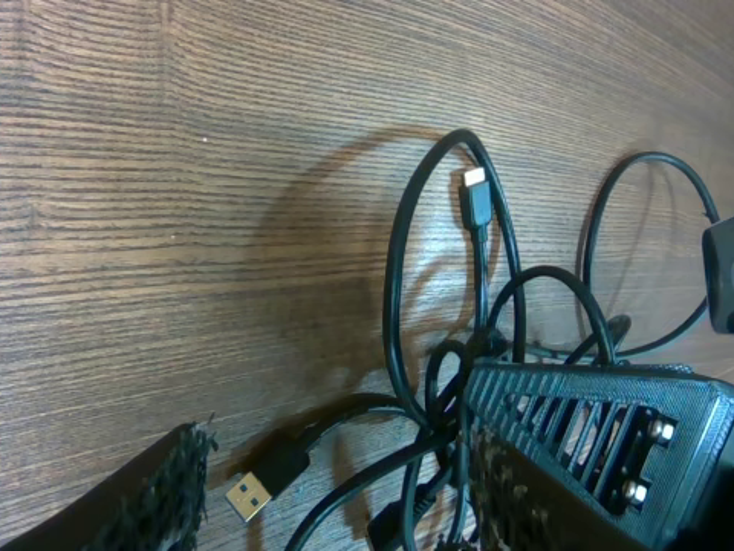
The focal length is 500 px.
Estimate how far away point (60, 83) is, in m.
0.134
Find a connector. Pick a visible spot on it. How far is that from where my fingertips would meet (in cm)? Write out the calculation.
Where the fingertips would meet: pixel (340, 452), depth ~ 9.5 cm
Connector: pixel (280, 464), depth ~ 18.4 cm
Forward = object depth - fingertip depth = 18.4 - 9.5 = 8.9 cm
Right of the fingertips ~ -2.3 cm
Down from the fingertips ~ 3.6 cm
Total distance = sqrt(forward**2 + right**2 + down**2) = sqrt(8.9**2 + (-2.3)**2 + 3.6**2) = 9.9 cm
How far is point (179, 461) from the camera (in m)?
0.080
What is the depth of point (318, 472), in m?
0.204
